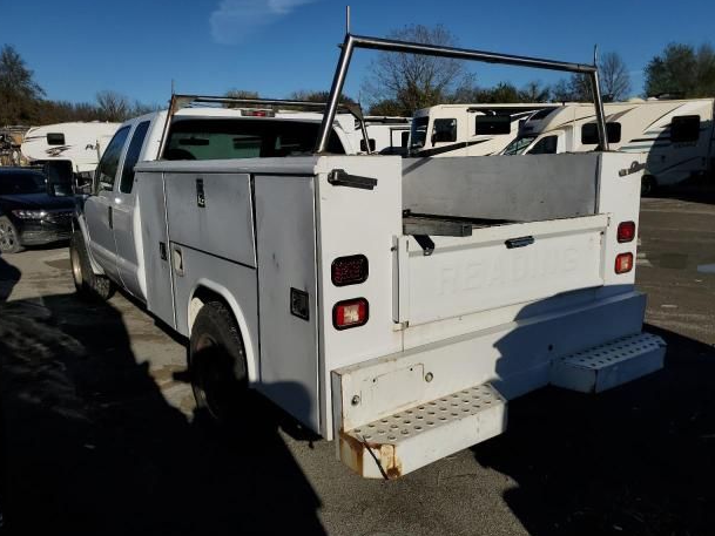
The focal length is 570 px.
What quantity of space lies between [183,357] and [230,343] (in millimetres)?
2270

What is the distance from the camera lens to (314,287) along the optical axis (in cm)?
234

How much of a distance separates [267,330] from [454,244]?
985 millimetres

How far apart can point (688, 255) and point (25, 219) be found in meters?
12.1

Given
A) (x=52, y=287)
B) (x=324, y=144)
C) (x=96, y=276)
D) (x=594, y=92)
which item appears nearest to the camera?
(x=324, y=144)

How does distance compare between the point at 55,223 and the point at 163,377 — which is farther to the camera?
the point at 55,223

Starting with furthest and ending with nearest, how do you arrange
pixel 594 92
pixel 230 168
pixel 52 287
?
pixel 52 287 → pixel 594 92 → pixel 230 168

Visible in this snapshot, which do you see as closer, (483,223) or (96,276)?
(483,223)

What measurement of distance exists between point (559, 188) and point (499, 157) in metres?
0.48

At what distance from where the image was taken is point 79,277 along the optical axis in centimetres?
710

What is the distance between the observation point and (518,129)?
20.7m

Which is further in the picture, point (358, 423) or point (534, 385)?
point (534, 385)

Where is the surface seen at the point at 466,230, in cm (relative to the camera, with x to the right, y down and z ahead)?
(45, -15, 233)

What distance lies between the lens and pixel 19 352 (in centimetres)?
533

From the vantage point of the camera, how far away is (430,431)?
237 centimetres

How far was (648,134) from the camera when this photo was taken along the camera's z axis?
19.9 metres

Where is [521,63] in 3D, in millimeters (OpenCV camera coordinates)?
(901, -1119, 3102)

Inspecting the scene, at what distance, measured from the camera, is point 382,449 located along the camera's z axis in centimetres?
224

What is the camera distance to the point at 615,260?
11.0 ft

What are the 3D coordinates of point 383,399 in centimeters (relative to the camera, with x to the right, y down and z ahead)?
(11, 57, 247)

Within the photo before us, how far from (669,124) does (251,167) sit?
20891 mm

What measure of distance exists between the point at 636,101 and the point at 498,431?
2163 centimetres

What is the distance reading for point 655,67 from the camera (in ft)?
161
